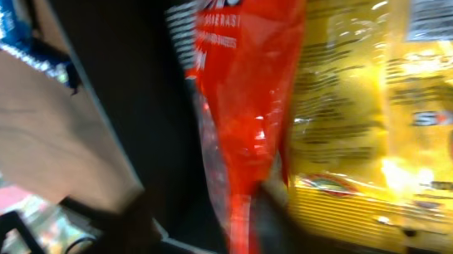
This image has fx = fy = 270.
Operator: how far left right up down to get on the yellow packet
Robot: 75 millimetres right, 13 millimetres up
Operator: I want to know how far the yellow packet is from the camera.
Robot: ~112 millimetres
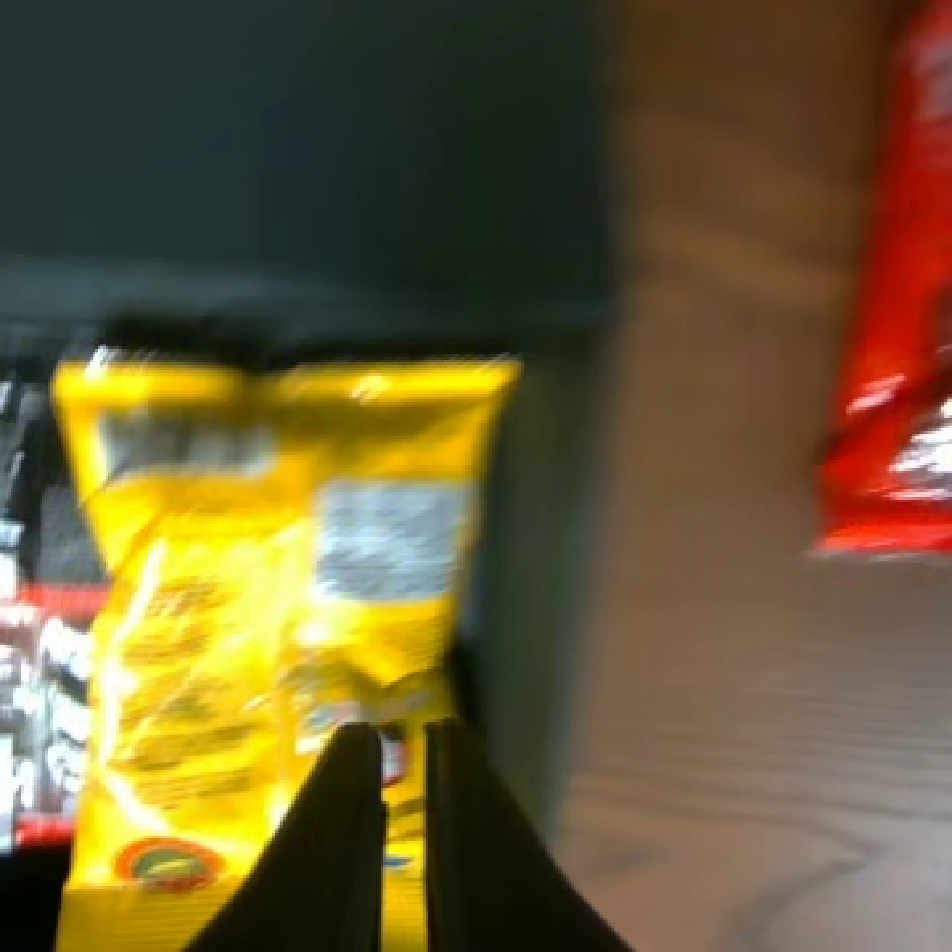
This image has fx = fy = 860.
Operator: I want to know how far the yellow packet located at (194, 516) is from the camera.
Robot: ~200 millimetres
